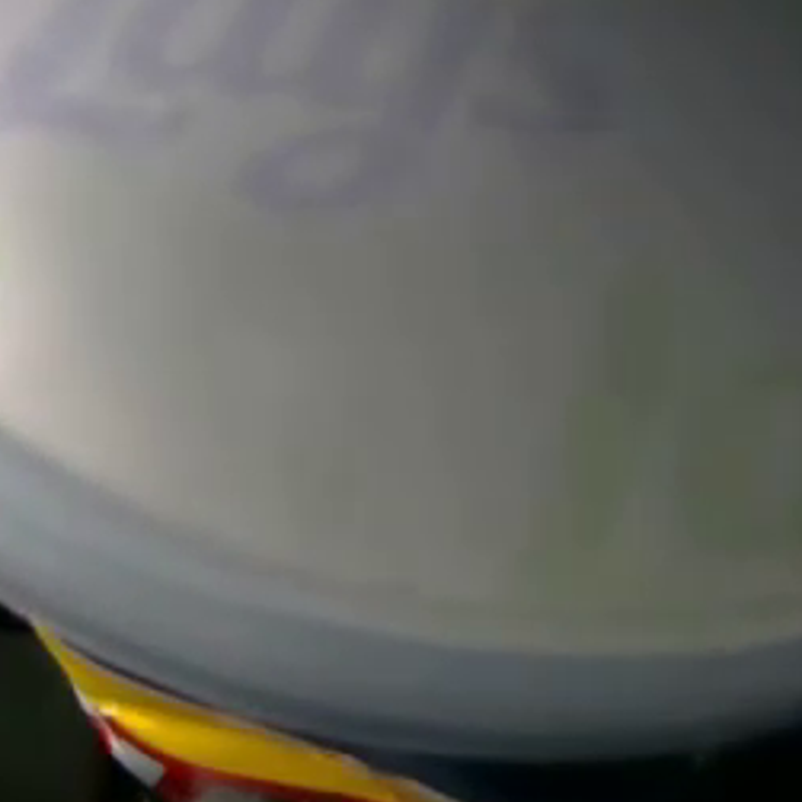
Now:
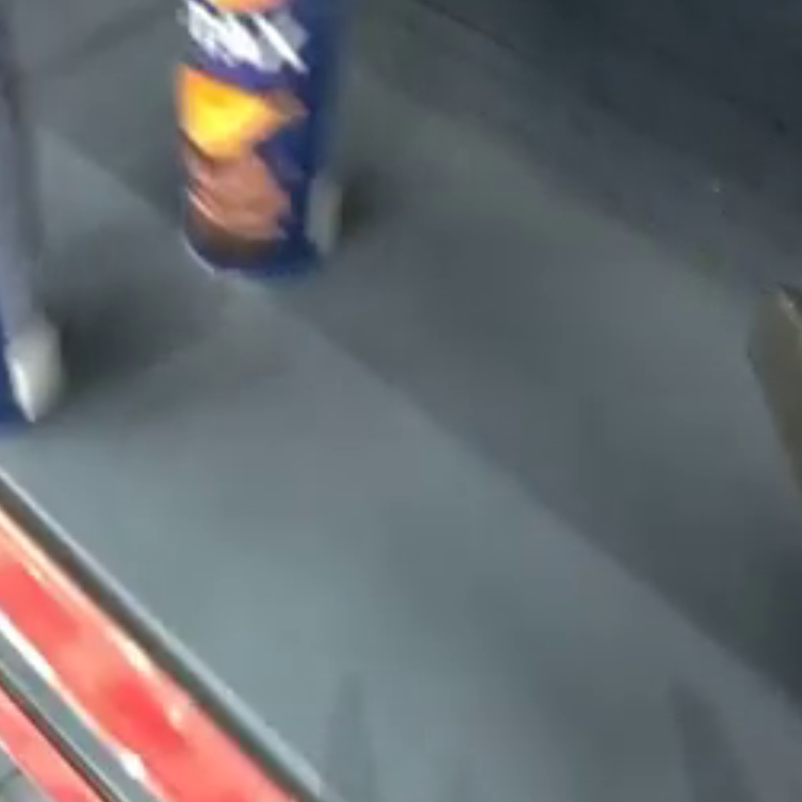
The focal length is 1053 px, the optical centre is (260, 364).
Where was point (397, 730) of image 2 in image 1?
out of view
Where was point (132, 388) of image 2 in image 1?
out of view
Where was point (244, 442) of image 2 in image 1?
out of view
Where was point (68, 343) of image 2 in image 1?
out of view
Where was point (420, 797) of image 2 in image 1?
out of view
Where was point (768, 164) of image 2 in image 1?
out of view
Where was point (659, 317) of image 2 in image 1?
out of view
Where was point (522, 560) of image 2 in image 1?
out of view
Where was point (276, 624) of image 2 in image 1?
out of view
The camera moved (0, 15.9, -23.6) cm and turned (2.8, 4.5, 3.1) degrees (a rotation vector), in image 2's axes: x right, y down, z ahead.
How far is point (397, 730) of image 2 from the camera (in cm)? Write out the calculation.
Same point in image 1: out of view, so can't triangulate
Estimated depth ≈ 33.5 cm
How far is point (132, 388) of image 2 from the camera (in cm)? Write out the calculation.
Same point in image 1: out of view, so can't triangulate
Estimated depth ≈ 41.4 cm
